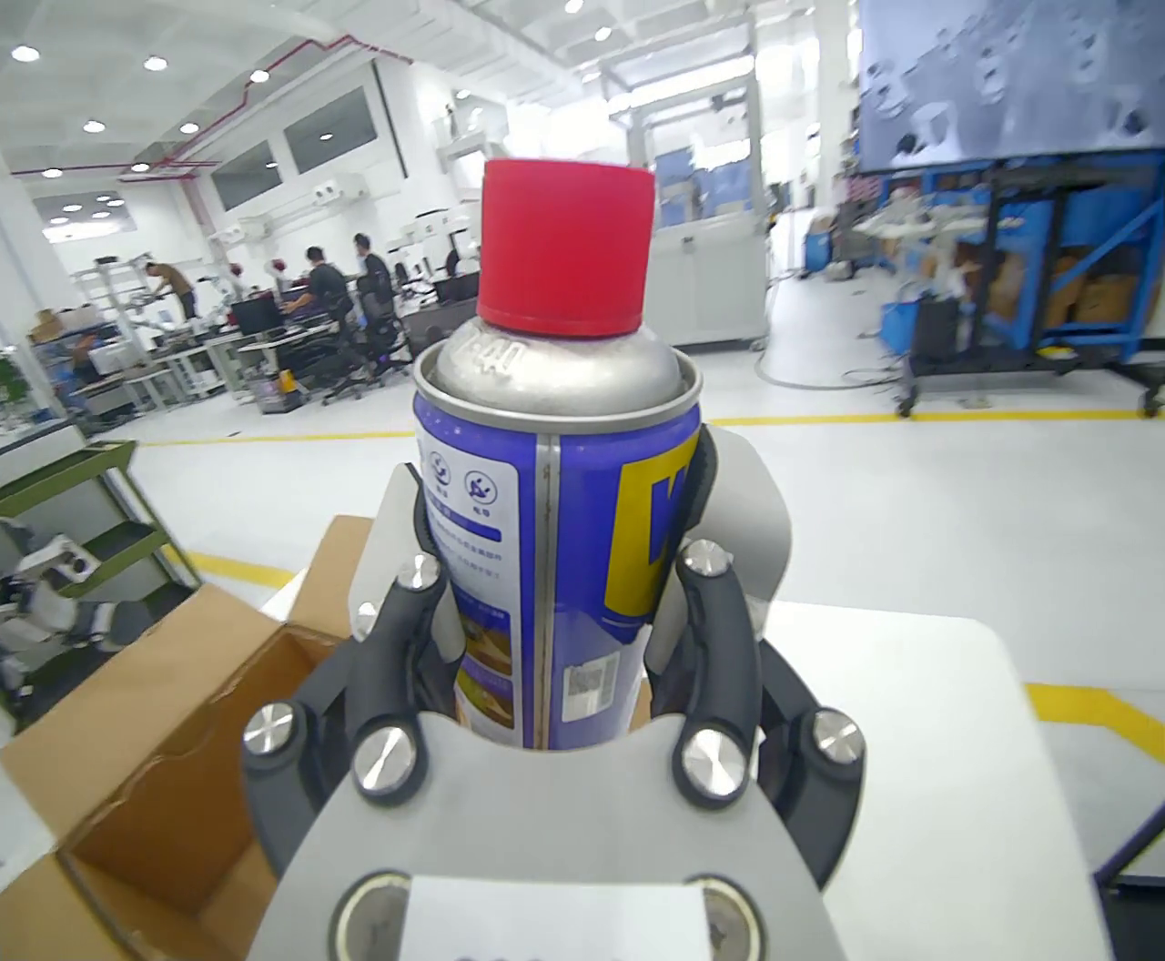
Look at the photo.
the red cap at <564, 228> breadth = 31 millimeters
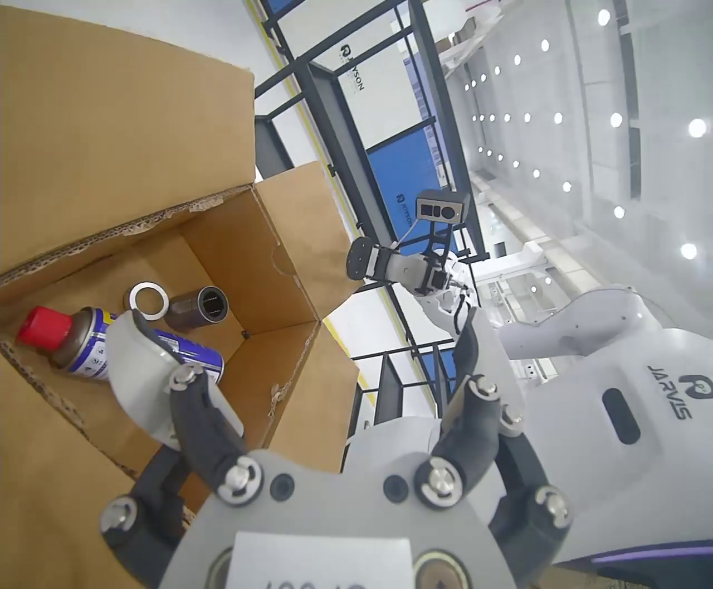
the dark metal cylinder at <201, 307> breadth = 46 millimeters
